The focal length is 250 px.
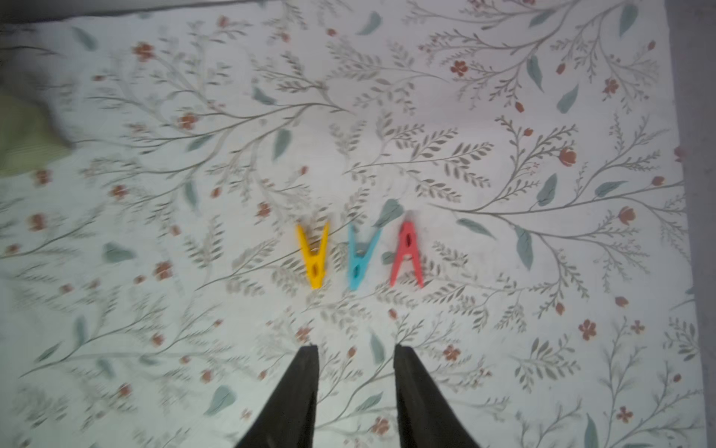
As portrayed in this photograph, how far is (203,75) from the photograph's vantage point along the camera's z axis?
0.24 metres

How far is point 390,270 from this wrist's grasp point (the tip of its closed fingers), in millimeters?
144

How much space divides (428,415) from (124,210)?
11.83 inches

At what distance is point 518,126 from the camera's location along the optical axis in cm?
23.6

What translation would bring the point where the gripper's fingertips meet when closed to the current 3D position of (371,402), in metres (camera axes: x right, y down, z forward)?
(0.015, 0.108, 0.138)

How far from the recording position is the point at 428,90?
23.8cm

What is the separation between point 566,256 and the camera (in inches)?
9.19

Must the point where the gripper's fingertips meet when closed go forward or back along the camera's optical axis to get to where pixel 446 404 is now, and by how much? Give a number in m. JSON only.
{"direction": "back", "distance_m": 0.028}

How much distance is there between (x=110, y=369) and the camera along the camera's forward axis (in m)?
0.23

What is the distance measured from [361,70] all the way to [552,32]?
186 millimetres

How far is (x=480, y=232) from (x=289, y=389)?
0.707 ft

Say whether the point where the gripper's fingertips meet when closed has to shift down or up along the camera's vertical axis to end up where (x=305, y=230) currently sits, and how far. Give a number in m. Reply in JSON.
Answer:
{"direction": "up", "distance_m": 0.041}

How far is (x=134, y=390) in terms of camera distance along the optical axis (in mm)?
235

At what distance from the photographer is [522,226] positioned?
23.4 centimetres

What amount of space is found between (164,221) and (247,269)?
90mm

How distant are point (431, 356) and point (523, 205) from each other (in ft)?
0.52

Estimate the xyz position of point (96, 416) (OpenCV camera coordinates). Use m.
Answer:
(-0.242, 0.172, 0.235)

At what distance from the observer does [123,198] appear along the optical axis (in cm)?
23.8

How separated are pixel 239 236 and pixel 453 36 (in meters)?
0.27

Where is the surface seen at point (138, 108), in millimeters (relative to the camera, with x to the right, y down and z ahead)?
(-208, -99, 240)

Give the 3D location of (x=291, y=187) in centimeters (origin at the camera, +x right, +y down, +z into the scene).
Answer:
(-6.0, -2.8, 23.7)

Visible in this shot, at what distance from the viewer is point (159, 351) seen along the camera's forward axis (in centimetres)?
23.5
